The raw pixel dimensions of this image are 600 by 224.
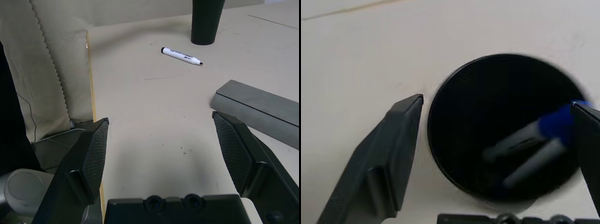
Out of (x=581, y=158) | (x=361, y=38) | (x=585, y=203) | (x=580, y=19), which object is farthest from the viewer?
(x=361, y=38)

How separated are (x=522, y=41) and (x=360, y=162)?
9.65 inches

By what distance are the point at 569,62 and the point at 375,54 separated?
9.23 inches

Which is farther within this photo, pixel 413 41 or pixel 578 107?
pixel 413 41

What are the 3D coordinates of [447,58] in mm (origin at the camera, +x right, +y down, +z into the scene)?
(-4, -63, 307)

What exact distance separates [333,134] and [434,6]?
20.5 centimetres

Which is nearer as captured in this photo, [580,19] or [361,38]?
[580,19]

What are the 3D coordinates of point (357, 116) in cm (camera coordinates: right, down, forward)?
(-10.3, 0.5, 30.5)

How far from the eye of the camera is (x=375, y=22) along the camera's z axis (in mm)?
373

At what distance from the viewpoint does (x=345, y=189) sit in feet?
0.239

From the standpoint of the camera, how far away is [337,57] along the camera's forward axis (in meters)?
0.363

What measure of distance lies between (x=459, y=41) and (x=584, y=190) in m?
0.205

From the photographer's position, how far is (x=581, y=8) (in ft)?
0.916

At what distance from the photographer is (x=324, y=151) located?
29.4 cm

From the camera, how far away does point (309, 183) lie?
27.7 centimetres

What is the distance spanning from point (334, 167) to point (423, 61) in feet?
0.483

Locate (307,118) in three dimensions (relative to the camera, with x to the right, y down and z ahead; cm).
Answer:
(-16.8, 0.7, 32.6)

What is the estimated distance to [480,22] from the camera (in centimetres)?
31.4

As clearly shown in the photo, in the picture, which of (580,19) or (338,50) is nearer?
(580,19)

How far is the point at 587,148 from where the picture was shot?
4.02 inches

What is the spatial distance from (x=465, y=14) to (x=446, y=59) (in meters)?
0.070

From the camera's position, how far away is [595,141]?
0.313 ft

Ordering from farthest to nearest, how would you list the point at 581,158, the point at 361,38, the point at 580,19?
the point at 361,38 > the point at 580,19 > the point at 581,158
